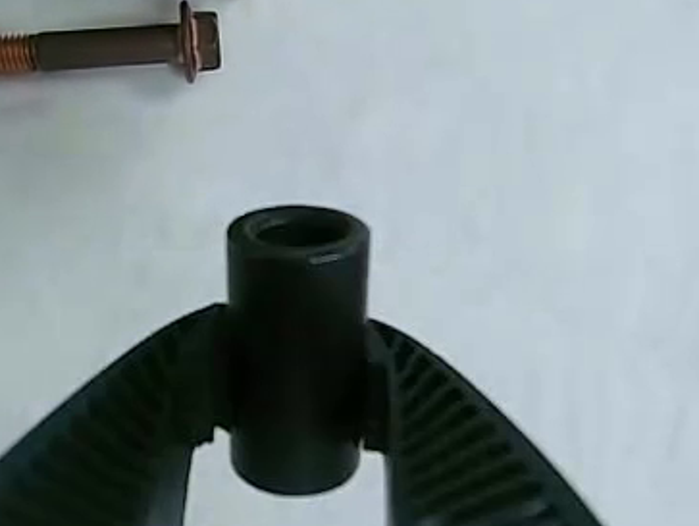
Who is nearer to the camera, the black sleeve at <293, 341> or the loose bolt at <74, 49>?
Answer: The black sleeve
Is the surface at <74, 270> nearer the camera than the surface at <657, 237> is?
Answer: Yep
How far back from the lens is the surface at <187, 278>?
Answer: 225 mm
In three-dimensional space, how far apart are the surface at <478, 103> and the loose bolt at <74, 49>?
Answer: 111 mm
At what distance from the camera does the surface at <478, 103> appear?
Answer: 245 mm
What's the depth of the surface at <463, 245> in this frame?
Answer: 241 mm
